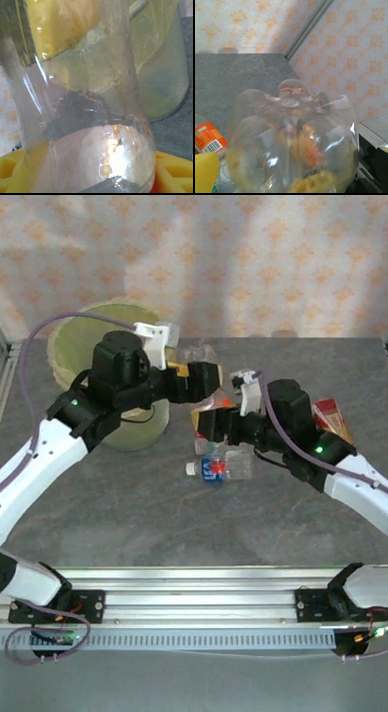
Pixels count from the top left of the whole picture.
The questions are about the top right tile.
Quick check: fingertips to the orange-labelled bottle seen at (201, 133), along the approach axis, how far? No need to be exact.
Roughly 20 cm ahead of the tips.
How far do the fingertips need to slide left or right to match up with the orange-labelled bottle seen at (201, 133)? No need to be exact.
From here, 21 cm to the left.
